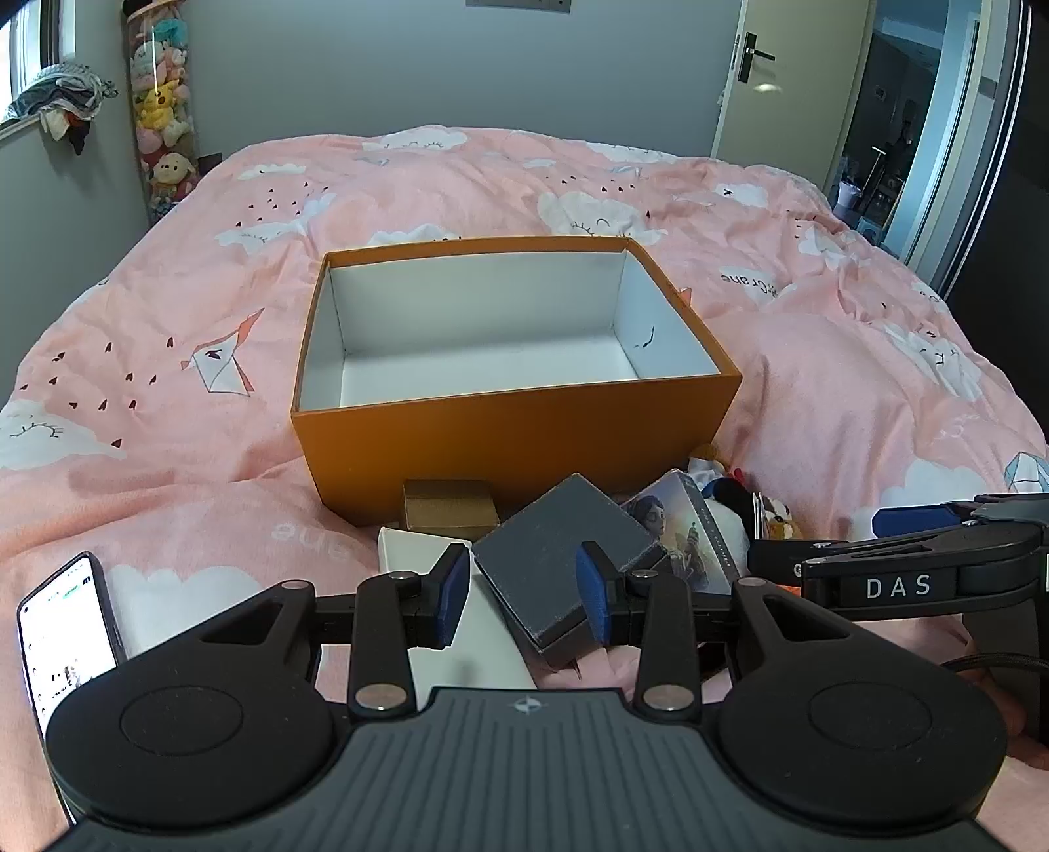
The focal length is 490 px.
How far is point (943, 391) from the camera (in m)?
0.376
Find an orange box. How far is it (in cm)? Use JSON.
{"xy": [518, 452], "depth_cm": 32.4}
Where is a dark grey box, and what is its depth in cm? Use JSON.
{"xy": [562, 556], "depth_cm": 23.0}
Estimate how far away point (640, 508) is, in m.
0.267
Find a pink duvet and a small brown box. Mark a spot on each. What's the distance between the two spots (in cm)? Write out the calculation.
Pink duvet: pixel (195, 263), depth ≈ 55.5 cm
Small brown box: pixel (448, 506), depth ≈ 31.0 cm
Difference in the image plane ≈ 52.0 cm
Depth difference = 55.5 - 31.0 = 24.5 cm
Straight-line distance = √(difference in the image plane² + depth difference²) = √(52.0² + 24.5²) = 57.5 cm
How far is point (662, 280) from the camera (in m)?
0.401
